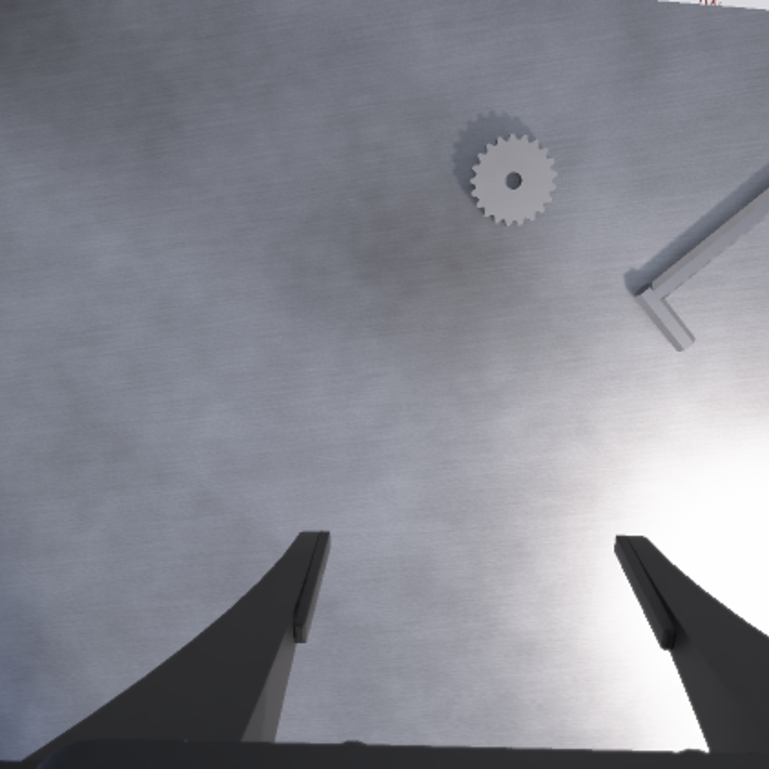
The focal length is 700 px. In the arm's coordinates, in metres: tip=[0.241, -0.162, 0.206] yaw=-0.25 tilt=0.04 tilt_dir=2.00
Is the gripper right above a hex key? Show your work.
Hex key: pixel (713, 248)
Spot straight below the gripper: (459, 371)
Error right in the picture ≈ 0.092 m
Error up in the picture ≈ 0.049 m
Picture right, in the arm's axes = (cos(yaw), sin(yaw)) = (cos(-0.25), sin(-0.25)) = (0.969, -0.247)
Picture up, in the arm's axes = (-sin(yaw), cos(yaw)) = (0.247, 0.969)
Move = error right × picture right + error up × picture up = 0.092 × (0.969, -0.247) + 0.049 × (0.247, 0.969) = (0.101, 0.025) m
Goal = tip + move = (0.241, -0.162) + (0.101, 0.025) = (0.342, -0.137) m
Length of the move = √(0.101² + 0.025²) = 0.104 m
Lined up (within 0.02 m)? 0.104 ≥ 0.02, so no
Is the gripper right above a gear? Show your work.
Gear: pixel (525, 168)
Spot straight below the gripper: (459, 371)
Error right in the picture ≈ 0.022 m
Error up in the picture ≈ 0.077 m
Picture right, in the arm's axes = (cos(yaw), sin(yaw)) = (cos(-0.25), sin(-0.25)) = (0.969, -0.247)
Picture up, in the arm's axes = (-sin(yaw), cos(yaw)) = (0.247, 0.969)
Move = error right × picture right + error up × picture up = 0.022 × (0.969, -0.247) + 0.077 × (0.247, 0.969) = (0.040, 0.069) m
Goal = tip + move = (0.241, -0.162) + (0.040, 0.069) = (0.281, -0.093) m
Length of the move = √(0.040² + 0.069²) = 0.080 m
Lined up (within 0.02 m)? 0.080 ≥ 0.02, so no
